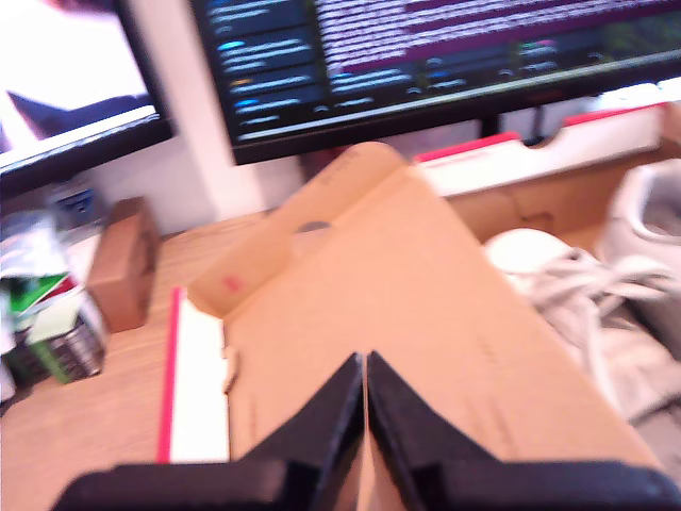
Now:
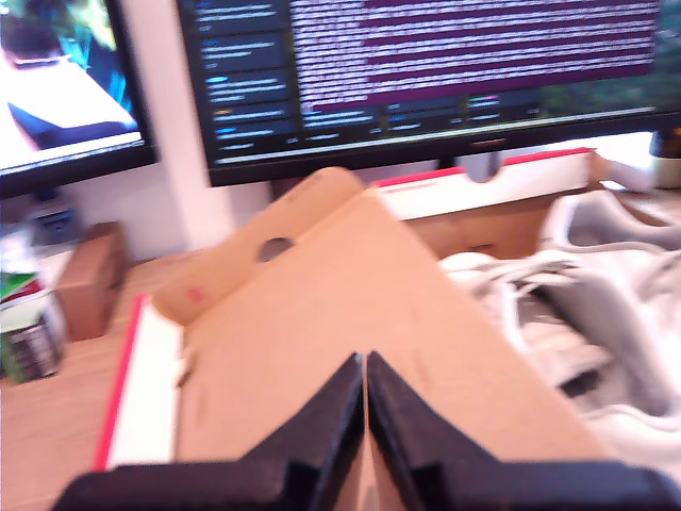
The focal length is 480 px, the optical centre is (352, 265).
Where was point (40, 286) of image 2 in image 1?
[73, 283]
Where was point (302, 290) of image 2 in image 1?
[345, 290]
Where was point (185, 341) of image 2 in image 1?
[226, 337]
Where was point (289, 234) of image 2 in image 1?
[325, 217]
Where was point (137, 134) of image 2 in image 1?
[150, 108]
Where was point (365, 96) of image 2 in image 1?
[400, 51]
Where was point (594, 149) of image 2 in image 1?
[668, 104]
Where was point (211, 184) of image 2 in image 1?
[236, 163]
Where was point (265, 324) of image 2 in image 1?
[308, 327]
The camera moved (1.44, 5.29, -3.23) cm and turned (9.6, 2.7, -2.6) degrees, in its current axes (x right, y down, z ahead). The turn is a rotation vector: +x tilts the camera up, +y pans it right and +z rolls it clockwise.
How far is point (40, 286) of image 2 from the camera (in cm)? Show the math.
In image 1: (73, 283)
Lens distortion: small
With the camera's turn undone = (73, 283) rotated by (-9.6, -2.7, 2.6) degrees = (34, 353)
Parallax in y = 353 − 286 = 67 px
Pixels from centre = 353 − 265 = 88 px
Depth = (focal length × move down − pixels from centre × move ahead) / parallax = (480 × 5.29 − 88 × (-3.23)) / 67 = (2539.2 − (-284.24)) / 67 = 2823.44 / 67 = 42.1 cm
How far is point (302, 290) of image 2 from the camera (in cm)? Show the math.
In image 1: (345, 290)
Lens distortion: small
With the camera's turn undone = (345, 290) rotated by (-9.6, -2.7, 2.6) degrees = (319, 371)
Parallax in y = 371 − 290 = 81 px
Pixels from centre = 371 − 265 = 106 px
Depth = (focal length × move down − pixels from centre × move ahead) / parallax = (480 × 5.29 − 106 × (-3.23)) / 81 = (2539.2 − (-342.38)) / 81 = 2881.58 / 81 = 35.6 cm
